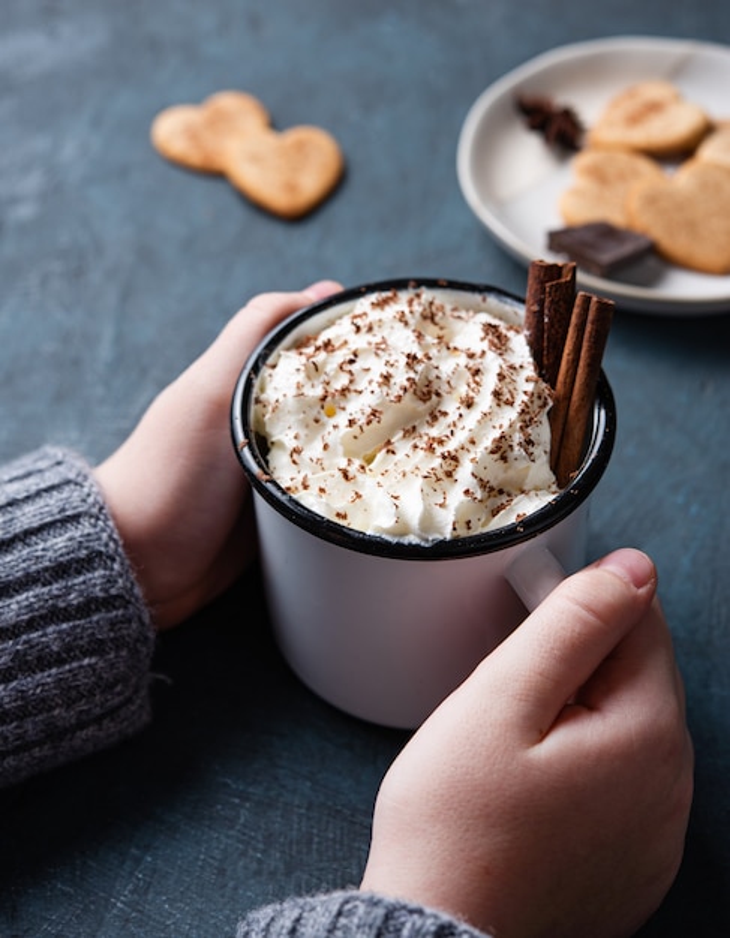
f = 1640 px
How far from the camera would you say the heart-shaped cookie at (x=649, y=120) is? 22.0 inches
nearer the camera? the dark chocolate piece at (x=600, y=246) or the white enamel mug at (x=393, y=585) the white enamel mug
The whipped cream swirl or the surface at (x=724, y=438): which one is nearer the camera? the whipped cream swirl
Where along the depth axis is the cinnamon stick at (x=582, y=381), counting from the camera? 14.3 inches
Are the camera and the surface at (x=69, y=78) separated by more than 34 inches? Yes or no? no
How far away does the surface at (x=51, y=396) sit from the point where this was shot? 19.2 inches
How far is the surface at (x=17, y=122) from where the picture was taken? 23.5 inches
